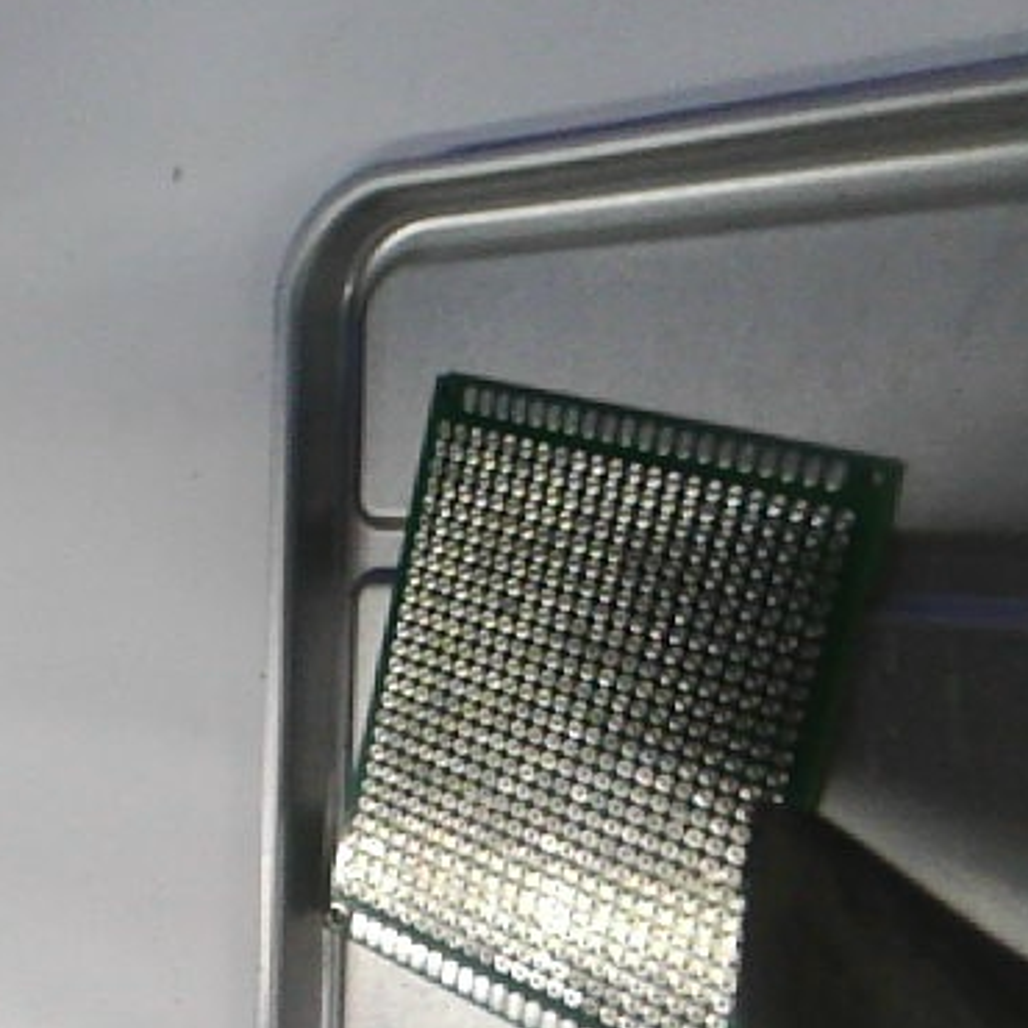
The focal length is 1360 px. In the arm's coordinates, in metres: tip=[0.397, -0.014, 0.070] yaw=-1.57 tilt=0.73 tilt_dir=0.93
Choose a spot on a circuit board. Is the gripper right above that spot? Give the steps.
Circuit board: at (629, 595)
Spot straight below the gripper: (651, 835)
Offset right in the image ≈ -0.002 m
Offset up in the image ≈ 0.029 m
Image right, in the arm's axes = (cos(yaw), sin(yaw)) = (cos(-1.57), sin(-1.57)) = (0.001, -1.000)
Image up, in the arm's axes = (-sin(yaw), cos(yaw)) = (1.000, 0.001)
Move = offset right × image right + offset up × image up = -0.002 × (0.001, -1.000) + 0.029 × (1.000, 0.001) = (0.029, 0.002) m
Target = tip + move = (0.397, -0.014) + (0.029, 0.002) = (0.426, -0.012) m
Length of the move = √(0.029² + 0.002²) = 0.029 m
Lined up (within 0.02 m)? 0.029 ≥ 0.02, so no
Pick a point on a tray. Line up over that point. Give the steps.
Tray: at (951, 270)
Spot straight below the gripper: (651, 835)
Offset right in the image ≈ 0.036 m
Offset up in the image ≈ 0.063 m
Image right, in the arm's axes = (cos(yaw), sin(yaw)) = (cos(-1.57), sin(-1.57)) = (0.001, -1.000)
Image up, in the arm's axes = (-sin(yaw), cos(yaw)) = (1.000, 0.001)
Move = offset right × image right + offset up × image up = 0.036 × (0.001, -1.000) + 0.063 × (1.000, 0.001) = (0.063, -0.036) m
Target = tip + move = (0.397, -0.014) + (0.063, -0.036) = (0.460, -0.050) m
Length of the move = √(0.063² + (-0.036)²) = 0.073 m
Lined up to begin with (within 0.02 m)? 0.073 ≥ 0.02, so no
